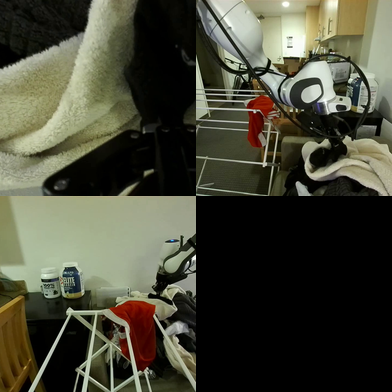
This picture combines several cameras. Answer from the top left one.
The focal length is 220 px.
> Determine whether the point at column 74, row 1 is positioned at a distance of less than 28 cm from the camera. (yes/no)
yes
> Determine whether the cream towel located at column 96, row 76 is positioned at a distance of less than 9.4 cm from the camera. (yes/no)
no
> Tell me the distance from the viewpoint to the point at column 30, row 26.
around 18.6 cm
